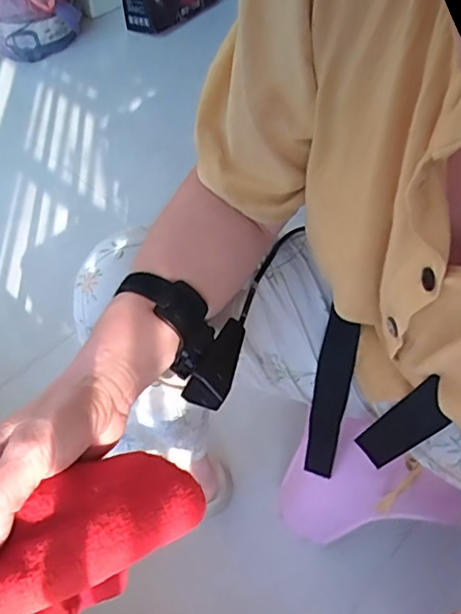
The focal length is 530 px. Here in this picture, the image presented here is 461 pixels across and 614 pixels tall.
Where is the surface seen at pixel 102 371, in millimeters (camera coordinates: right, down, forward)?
(-79, 39, 321)

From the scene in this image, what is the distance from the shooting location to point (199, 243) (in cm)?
39.7

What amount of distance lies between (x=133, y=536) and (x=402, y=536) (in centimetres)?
60.0

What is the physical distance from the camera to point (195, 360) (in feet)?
1.28

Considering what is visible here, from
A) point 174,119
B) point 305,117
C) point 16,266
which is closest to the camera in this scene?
point 305,117

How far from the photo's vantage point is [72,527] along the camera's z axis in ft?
0.90

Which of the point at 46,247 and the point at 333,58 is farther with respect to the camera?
the point at 46,247

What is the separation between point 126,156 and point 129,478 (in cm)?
120.4

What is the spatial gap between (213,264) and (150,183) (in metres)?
1.13

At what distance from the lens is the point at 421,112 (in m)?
0.25

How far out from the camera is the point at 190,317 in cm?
37.3

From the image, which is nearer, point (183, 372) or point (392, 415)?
point (183, 372)

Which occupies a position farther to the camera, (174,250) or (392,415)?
(392,415)

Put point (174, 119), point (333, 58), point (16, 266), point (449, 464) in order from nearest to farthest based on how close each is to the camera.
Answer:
point (333, 58) → point (449, 464) → point (16, 266) → point (174, 119)

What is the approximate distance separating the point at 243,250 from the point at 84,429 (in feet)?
0.66

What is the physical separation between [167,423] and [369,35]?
426 mm

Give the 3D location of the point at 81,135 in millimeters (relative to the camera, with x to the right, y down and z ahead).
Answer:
(-380, -439, 1279)

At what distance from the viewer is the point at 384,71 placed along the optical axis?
26.5 cm

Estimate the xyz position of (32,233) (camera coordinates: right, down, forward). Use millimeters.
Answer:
(-419, -156, 1064)

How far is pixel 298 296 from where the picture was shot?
0.50m

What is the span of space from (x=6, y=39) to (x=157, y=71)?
17.92 inches

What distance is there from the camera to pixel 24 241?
41.56 inches

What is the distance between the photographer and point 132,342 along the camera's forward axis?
339 millimetres
